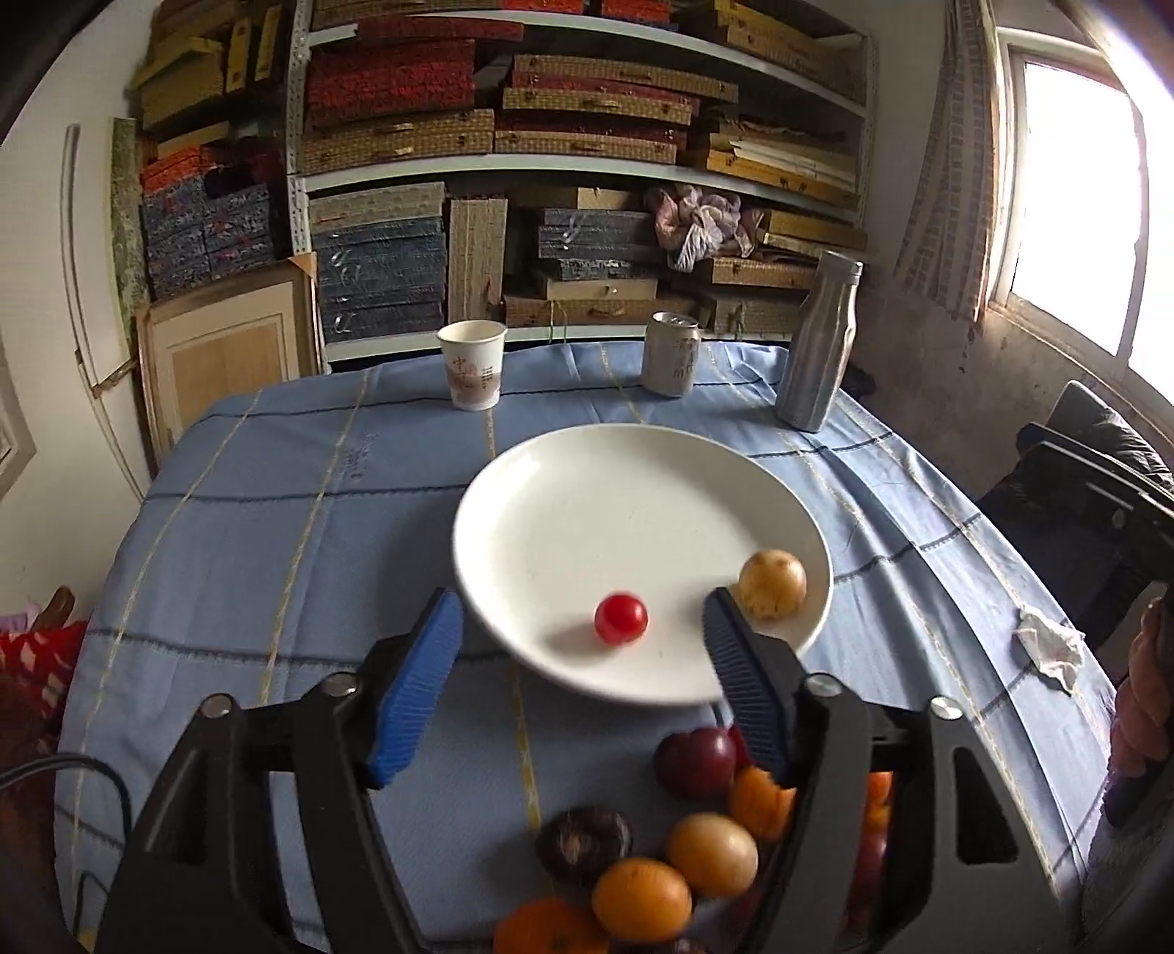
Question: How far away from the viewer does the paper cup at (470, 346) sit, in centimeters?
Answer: 42 centimeters

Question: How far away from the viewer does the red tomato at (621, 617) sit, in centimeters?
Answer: 24 centimeters

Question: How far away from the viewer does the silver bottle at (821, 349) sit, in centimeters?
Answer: 44 centimeters

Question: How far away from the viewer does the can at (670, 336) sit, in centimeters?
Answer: 48 centimeters

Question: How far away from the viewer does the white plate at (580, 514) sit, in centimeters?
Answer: 34 centimeters

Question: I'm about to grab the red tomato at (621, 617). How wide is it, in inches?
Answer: 1 inch

